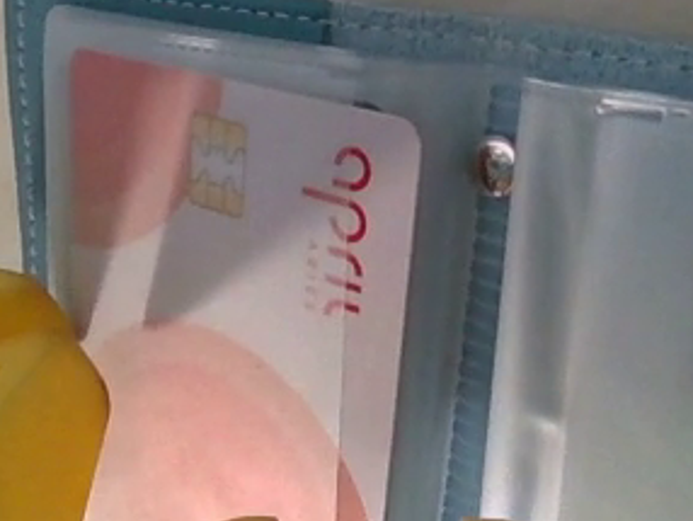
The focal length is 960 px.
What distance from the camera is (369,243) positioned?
4.01 inches

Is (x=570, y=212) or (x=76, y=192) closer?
(x=570, y=212)

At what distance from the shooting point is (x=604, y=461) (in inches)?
3.98

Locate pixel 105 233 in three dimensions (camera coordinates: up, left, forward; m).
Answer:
(0.004, 0.032, 0.127)

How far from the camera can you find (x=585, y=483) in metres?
0.10

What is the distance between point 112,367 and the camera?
132mm

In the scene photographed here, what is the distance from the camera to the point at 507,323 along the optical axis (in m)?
0.10

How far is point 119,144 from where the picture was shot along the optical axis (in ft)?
0.40

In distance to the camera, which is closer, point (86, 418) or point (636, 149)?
point (636, 149)

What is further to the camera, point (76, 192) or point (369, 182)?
point (76, 192)

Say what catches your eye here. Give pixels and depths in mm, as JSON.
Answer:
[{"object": "card", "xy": [248, 294], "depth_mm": 114}]

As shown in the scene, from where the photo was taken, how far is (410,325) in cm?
10.2

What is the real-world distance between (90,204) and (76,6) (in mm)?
27

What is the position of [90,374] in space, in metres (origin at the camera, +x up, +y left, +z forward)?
(-0.015, 0.033, 0.125)

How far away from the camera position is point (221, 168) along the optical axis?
11.2 centimetres

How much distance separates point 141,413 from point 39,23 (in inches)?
2.26
